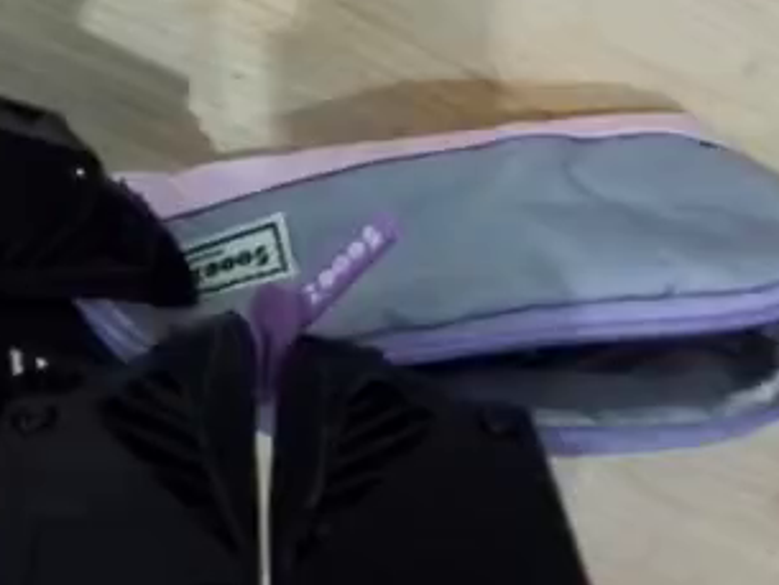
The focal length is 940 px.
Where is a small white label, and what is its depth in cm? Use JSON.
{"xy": [241, 256], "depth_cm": 23.1}
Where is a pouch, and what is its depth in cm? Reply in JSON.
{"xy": [611, 259], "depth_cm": 22.8}
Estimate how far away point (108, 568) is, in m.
0.137
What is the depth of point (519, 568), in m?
0.132
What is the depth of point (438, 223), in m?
0.227
